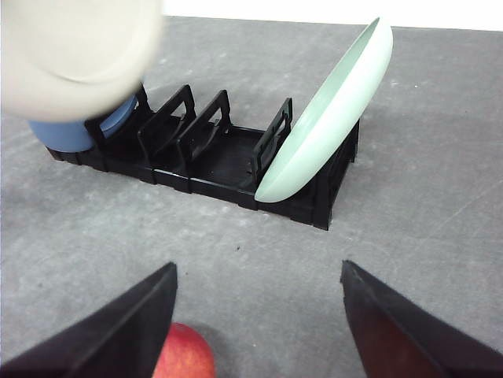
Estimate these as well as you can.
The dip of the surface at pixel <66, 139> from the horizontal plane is 65°.
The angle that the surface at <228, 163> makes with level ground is 1°.
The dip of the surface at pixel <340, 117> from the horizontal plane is 72°.
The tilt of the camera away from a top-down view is 44°.
